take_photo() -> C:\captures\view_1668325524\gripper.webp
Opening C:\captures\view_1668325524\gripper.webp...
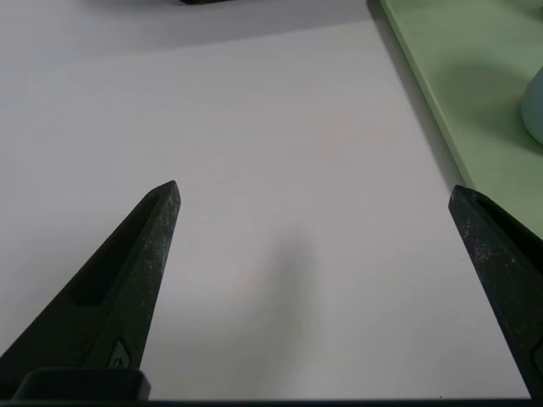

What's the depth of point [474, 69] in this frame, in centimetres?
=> Roughly 28 centimeters
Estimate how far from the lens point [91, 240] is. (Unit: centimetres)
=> Roughly 23 centimeters
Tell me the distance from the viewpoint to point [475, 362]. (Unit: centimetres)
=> Roughly 19 centimeters
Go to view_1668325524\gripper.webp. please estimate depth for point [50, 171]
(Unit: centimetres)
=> Roughly 25 centimeters
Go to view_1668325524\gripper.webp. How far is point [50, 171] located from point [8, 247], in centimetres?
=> Roughly 6 centimeters
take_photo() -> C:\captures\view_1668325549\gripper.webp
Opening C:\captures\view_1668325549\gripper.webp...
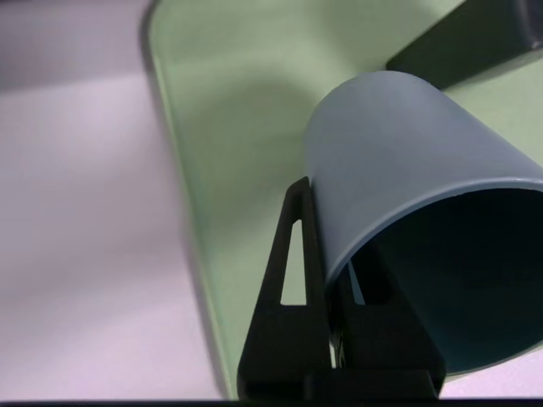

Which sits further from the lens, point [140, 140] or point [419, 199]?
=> Point [140, 140]
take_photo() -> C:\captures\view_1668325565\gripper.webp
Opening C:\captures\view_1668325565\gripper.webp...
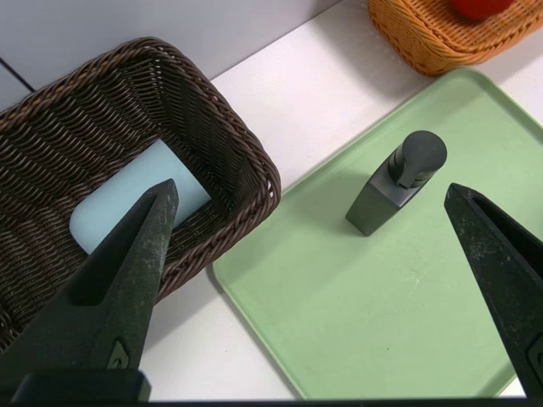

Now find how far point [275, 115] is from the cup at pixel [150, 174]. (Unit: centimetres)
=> Roughly 17 centimeters
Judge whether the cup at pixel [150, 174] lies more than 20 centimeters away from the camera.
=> Yep
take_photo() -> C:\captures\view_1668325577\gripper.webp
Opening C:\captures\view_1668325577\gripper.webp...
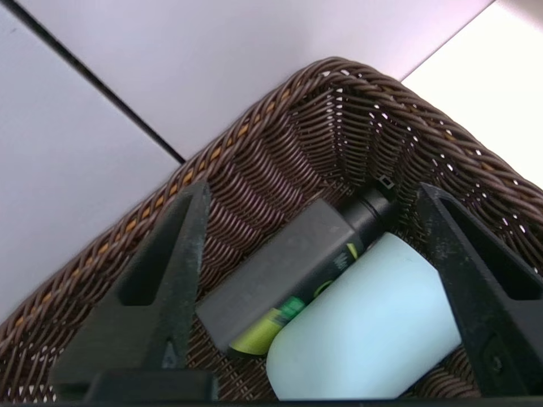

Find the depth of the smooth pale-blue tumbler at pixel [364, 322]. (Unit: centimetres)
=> Roughly 19 centimeters
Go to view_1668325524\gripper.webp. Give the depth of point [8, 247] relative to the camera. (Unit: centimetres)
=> Roughly 23 centimeters
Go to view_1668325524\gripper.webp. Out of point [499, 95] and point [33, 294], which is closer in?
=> Point [33, 294]
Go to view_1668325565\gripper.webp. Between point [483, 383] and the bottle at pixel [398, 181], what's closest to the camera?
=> The bottle at pixel [398, 181]
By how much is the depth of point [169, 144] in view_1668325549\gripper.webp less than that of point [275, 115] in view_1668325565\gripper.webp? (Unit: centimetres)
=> 21 centimeters
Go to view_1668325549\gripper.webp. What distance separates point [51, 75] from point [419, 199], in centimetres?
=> Roughly 21 centimeters
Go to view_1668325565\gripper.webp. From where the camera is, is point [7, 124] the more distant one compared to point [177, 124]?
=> Nope
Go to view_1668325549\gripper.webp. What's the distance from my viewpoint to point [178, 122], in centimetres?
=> Roughly 21 centimeters
